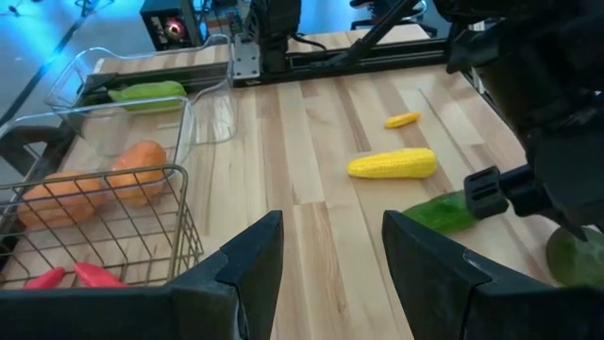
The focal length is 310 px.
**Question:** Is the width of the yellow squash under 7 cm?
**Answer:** Yes.

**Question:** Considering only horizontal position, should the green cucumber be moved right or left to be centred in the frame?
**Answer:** Left.

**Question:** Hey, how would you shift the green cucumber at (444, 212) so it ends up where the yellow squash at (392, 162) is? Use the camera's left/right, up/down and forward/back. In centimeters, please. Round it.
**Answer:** Left: 4 cm, then up: 6 cm, then forward: 6 cm.

